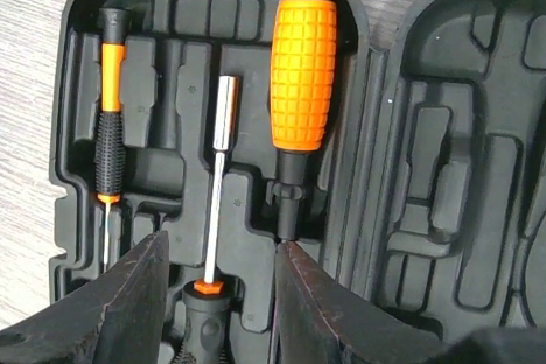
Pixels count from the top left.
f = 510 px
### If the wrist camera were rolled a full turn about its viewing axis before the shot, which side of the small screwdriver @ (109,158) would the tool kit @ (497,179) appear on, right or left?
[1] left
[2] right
[2]

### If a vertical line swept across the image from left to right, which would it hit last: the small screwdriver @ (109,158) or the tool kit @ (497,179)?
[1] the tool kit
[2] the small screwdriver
[1]

